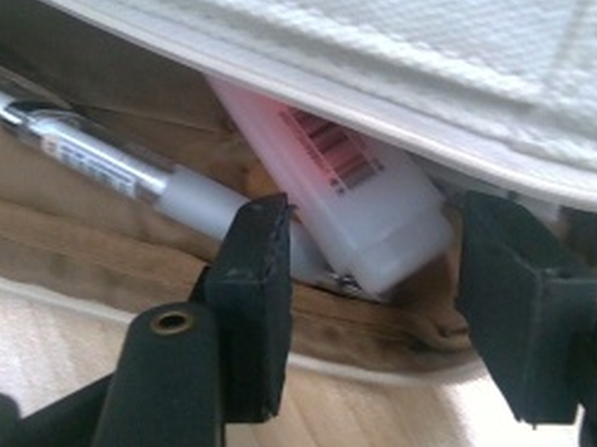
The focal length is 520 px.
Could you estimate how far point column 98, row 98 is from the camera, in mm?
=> ~142 mm
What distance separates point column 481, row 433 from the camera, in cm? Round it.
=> ~12 cm
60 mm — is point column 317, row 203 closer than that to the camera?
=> No
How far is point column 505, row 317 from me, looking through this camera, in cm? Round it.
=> ~8 cm
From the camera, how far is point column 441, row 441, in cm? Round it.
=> ~12 cm
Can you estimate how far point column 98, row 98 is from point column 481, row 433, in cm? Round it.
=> ~13 cm
